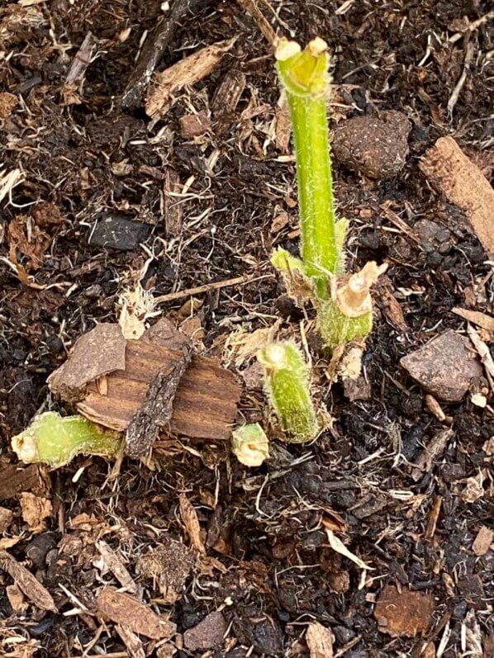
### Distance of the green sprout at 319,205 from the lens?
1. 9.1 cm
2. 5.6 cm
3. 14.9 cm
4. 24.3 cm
4.

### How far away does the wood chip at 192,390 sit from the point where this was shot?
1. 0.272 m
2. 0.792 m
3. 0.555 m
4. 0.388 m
1.

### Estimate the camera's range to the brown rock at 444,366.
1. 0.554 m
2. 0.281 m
2.

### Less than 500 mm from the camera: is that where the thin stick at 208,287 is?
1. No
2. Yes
2.

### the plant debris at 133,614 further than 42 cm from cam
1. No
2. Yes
1.

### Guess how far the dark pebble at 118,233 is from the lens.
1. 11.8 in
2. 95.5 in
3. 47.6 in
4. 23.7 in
1.

